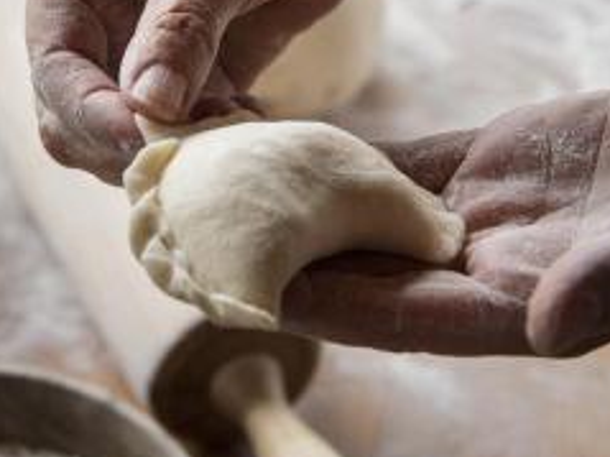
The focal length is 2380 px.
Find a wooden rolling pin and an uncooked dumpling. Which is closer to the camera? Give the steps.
Wooden rolling pin: at (133, 307), depth ~ 81.7 cm
Uncooked dumpling: at (271, 213), depth ~ 69.2 cm
Comparison: 69.2 < 81.7
Closer to the camera: uncooked dumpling
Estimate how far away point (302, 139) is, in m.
0.72
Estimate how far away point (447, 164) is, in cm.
73.3
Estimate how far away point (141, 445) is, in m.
0.76
